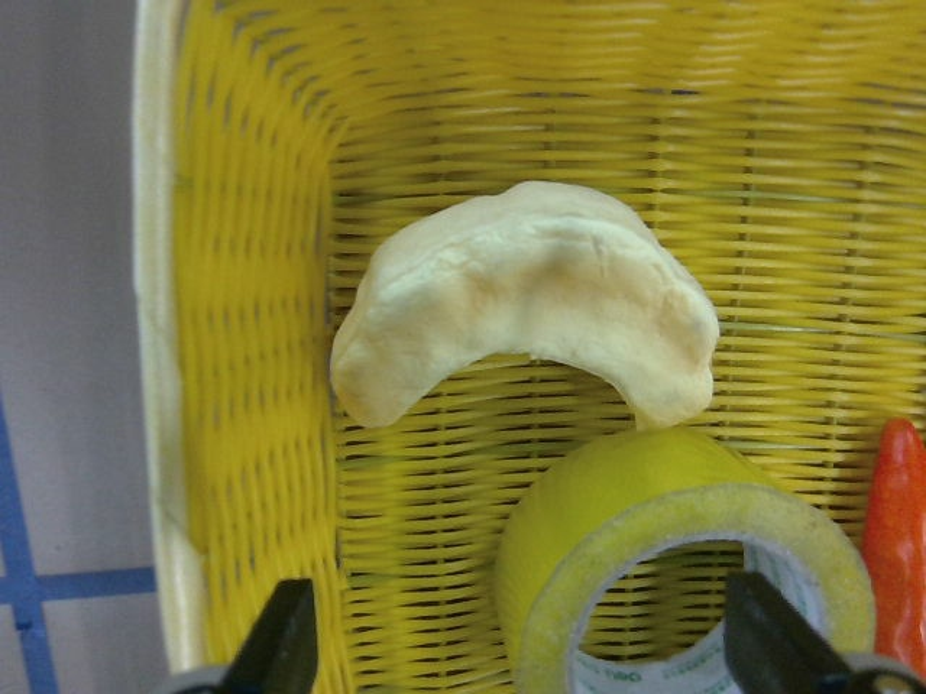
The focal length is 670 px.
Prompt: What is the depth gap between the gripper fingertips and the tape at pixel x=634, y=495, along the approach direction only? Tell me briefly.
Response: About 3.0 centimeters along the axis.

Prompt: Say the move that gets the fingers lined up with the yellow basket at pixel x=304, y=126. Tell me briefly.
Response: Move 5.8 centimeters left and 11.8 centimeters up.

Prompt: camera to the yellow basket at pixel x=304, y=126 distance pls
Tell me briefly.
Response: It's about 18.9 centimeters away.

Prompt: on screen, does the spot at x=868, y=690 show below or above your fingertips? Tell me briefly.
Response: The spot at x=868, y=690 appears below the fingertips in the photo.

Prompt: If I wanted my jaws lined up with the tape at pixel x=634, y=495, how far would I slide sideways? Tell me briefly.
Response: Something like 3.5 centimeters right.

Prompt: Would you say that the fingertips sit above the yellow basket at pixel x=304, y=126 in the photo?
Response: No.

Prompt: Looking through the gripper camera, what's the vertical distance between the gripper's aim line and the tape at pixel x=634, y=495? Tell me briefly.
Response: About 1.4 centimeters up.

